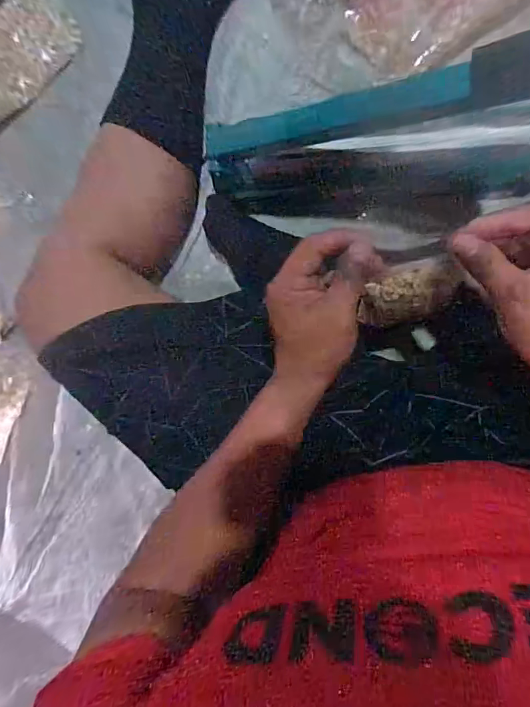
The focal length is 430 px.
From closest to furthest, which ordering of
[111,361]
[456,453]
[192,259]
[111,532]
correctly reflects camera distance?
[456,453]
[111,361]
[192,259]
[111,532]

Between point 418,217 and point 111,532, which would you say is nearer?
point 418,217

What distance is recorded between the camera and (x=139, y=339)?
0.470m

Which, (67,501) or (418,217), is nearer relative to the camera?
(418,217)

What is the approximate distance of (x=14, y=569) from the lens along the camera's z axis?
742 mm

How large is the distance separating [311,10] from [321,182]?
196 mm

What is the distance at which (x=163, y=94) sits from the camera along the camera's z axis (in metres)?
0.541

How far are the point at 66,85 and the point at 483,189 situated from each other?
55.3cm

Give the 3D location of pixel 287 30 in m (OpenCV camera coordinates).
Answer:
(0.034, -0.401, 0.518)

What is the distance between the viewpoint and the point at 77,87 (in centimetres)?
59.8

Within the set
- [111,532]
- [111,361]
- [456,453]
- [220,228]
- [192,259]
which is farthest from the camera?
[111,532]

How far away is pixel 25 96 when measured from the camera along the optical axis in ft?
1.987

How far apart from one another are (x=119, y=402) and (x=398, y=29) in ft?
1.704

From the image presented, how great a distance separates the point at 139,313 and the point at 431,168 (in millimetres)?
375

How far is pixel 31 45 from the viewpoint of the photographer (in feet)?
1.937

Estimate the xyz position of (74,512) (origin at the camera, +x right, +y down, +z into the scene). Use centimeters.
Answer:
(-26.6, 23.1, 69.2)

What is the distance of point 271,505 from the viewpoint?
35.8 cm

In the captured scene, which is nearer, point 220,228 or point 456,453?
point 456,453

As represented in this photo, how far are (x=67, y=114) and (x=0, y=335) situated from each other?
12.47 inches

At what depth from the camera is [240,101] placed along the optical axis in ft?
1.788

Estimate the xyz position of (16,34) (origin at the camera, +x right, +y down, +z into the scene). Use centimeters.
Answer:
(-30.5, -40.8, 58.8)

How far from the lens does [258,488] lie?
36.0 centimetres

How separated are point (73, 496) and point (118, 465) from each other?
3.60 inches
